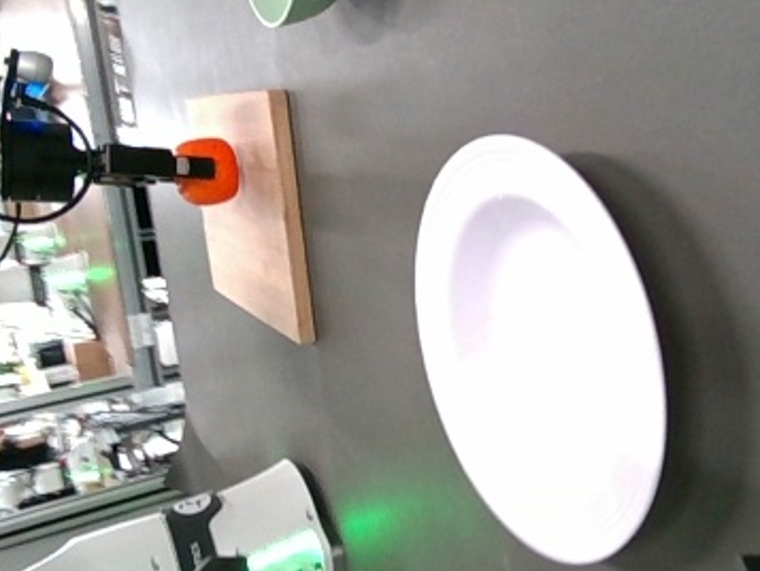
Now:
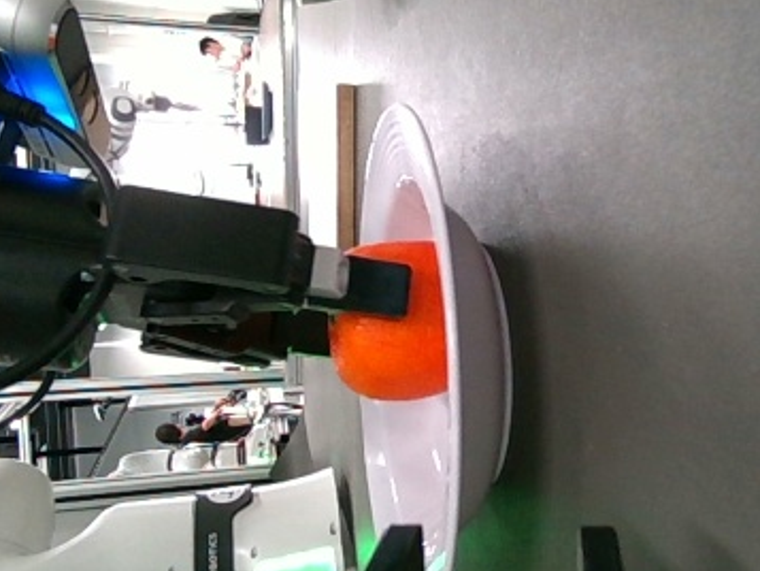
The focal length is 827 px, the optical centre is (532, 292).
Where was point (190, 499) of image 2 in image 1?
[155, 518]
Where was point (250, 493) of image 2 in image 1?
[216, 499]
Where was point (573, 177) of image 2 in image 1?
[710, 189]
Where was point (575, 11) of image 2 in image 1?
[702, 65]
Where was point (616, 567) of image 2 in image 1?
on the gripper
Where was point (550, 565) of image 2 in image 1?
[705, 476]
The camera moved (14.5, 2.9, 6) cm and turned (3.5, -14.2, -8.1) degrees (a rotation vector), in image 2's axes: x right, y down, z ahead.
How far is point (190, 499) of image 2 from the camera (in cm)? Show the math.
In image 1: (155, 518)
Lens distortion: small
With the camera's turn undone = (155, 518) rotated by (-3.5, 14.2, 8.1) degrees = (348, 514)
Shift in x = 348 - 190 = 158 px
Pixels from centre = 348 - 532 = -184 px
Depth = (focal length × move right - pixels from centre × move ahead) / shift = (827 × 14.5 - (-184) × 6) / 158 = (11991.5 - (-1104)) / 158 = 13095.5 / 158 = 82.9 cm
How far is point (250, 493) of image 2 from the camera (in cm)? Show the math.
In image 1: (216, 499)
Lens distortion: small
With the camera's turn undone = (216, 499) rotated by (-3.5, 14.2, 8.1) degrees = (404, 508)
Shift in x = 404 - 250 = 154 px
Pixels from centre = 404 - 532 = -128 px
Depth = (focal length × move right - pixels from centre × move ahead) / shift = (827 × 14.5 - (-128) × 6) / 154 = (11991.5 - (-768)) / 154 = 12759.5 / 154 = 82.9 cm
